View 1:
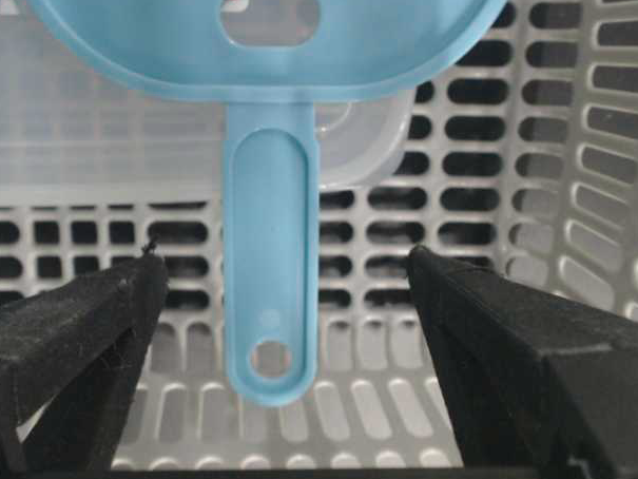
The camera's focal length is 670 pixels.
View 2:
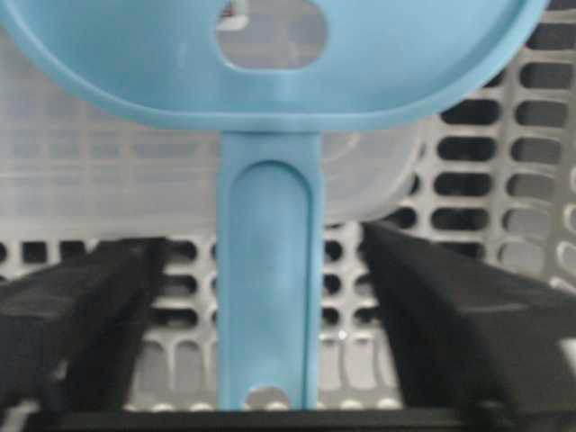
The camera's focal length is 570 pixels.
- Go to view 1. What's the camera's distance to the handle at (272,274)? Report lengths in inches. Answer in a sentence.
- It's roughly 7.1 inches from the lens.
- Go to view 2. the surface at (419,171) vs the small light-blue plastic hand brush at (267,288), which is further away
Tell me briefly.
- The surface at (419,171), by depth.
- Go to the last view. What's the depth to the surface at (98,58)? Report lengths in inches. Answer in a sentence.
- The surface at (98,58) sits about 5.1 inches away.
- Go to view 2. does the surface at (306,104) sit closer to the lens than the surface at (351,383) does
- yes
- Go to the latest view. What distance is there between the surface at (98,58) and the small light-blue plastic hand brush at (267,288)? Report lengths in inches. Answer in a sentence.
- I get 2.6 inches.
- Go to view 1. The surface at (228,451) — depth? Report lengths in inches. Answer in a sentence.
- It's roughly 9.2 inches from the lens.
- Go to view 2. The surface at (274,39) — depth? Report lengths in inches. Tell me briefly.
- About 5.2 inches from the camera.
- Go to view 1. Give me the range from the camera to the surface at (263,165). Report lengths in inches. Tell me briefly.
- 6.9 inches from the camera.
